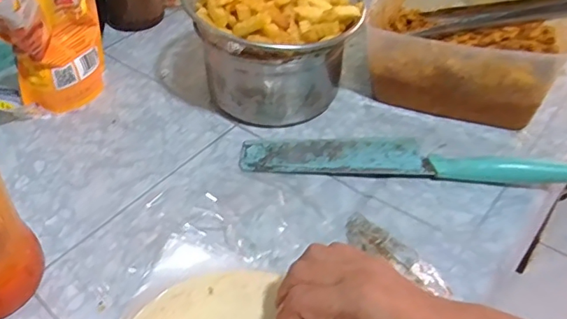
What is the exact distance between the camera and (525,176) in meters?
0.507

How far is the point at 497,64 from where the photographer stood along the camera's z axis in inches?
21.22

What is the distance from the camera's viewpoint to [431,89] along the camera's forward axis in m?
0.571

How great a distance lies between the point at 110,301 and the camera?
0.413m

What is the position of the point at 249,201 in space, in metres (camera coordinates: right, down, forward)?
(-0.033, 0.039, 0.487)

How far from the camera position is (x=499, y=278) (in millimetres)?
450

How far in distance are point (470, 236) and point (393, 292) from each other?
0.555 feet

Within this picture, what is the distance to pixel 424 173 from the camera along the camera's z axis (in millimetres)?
517

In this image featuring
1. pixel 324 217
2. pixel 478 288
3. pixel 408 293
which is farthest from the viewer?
pixel 324 217

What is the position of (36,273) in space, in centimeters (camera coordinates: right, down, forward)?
(-20.3, 9.4, 41.1)

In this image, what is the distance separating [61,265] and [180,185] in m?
0.135

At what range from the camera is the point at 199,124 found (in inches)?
22.83

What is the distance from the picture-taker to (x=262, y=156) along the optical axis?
0.541m

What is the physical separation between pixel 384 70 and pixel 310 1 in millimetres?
113

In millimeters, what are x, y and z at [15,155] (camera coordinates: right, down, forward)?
(-289, -3, 532)

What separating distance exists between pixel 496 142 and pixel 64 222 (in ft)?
1.449

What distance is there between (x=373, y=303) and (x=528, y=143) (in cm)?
32.9

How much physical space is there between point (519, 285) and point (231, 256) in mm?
1131

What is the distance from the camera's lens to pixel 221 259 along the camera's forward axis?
1.413 feet

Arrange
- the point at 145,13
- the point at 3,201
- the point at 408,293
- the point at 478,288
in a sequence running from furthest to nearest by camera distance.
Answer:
the point at 145,13 → the point at 478,288 → the point at 3,201 → the point at 408,293

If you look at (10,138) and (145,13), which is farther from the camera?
(145,13)

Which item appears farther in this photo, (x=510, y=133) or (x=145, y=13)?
(x=145, y=13)
